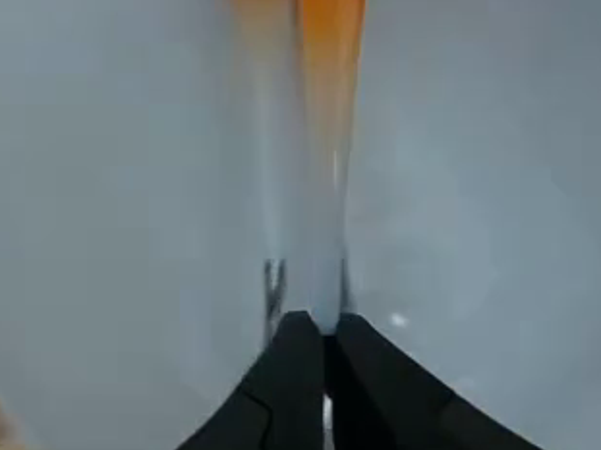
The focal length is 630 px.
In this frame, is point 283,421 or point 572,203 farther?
point 572,203

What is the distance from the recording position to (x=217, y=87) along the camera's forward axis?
0.16 m

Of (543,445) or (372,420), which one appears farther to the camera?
(543,445)

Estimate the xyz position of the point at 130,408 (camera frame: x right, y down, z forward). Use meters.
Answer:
(-0.045, 0.049, 0.163)

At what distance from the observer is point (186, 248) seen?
163mm

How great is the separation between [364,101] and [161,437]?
0.339 feet

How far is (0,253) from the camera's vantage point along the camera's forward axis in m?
0.16

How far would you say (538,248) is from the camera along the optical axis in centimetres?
16.9

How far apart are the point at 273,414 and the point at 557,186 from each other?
12.8 centimetres

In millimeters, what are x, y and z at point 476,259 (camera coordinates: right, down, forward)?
(46, 9, 167)

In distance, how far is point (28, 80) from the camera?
15.8 centimetres

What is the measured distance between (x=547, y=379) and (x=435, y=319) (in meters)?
0.04

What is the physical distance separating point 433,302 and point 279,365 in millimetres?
93

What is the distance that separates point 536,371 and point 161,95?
0.12 m

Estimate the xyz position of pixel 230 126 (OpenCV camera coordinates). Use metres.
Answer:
(-0.018, -0.025, 0.163)

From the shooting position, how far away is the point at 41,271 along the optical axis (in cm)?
16.0

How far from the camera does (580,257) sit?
0.17 meters

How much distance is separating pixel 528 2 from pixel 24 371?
6.46 inches

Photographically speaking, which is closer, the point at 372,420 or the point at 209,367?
the point at 372,420

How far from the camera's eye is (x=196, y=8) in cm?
16.1

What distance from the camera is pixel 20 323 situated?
0.16 metres
